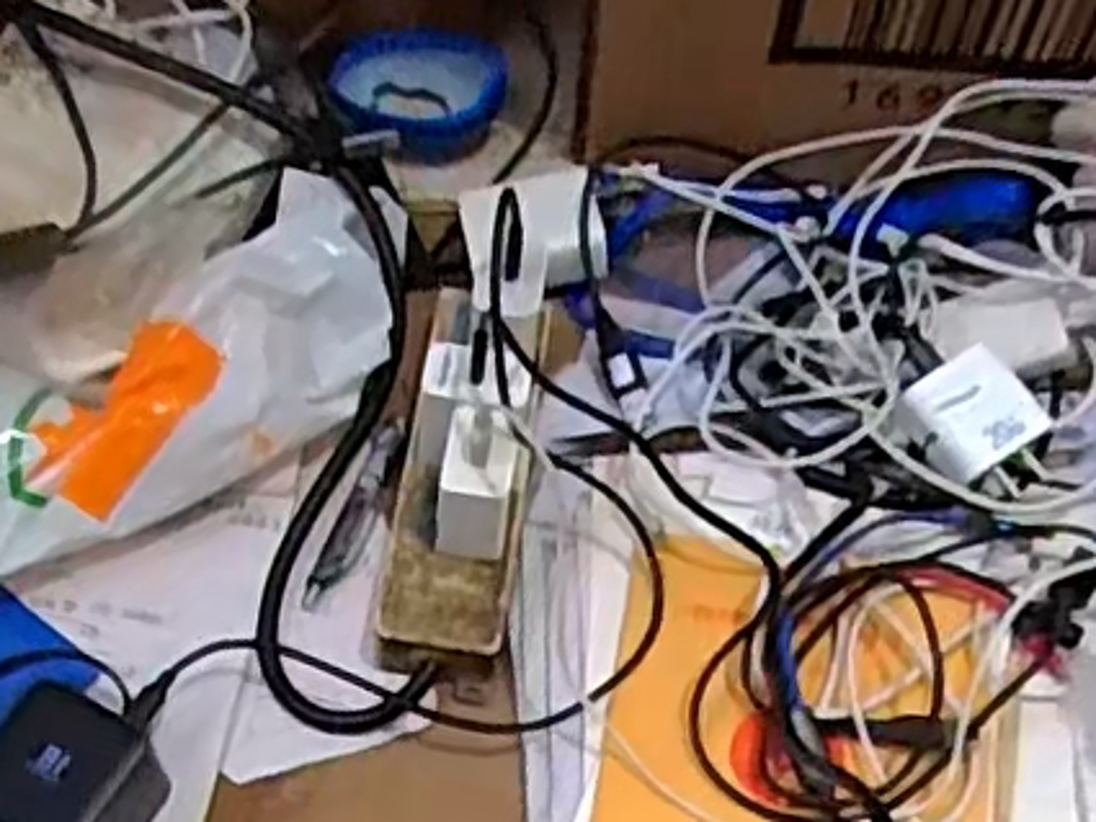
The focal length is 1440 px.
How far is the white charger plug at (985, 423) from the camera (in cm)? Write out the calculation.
Endpoints: (926, 455), (1028, 388)
Actual size: about 4.7 cm
Size in the image = sqrt((1028 - 926)^2 + (455 - 388)^2) = 122 px
Depth = focal length * actual size / size in the image = 1440 * 4.7 / 122 = 55.5 cm
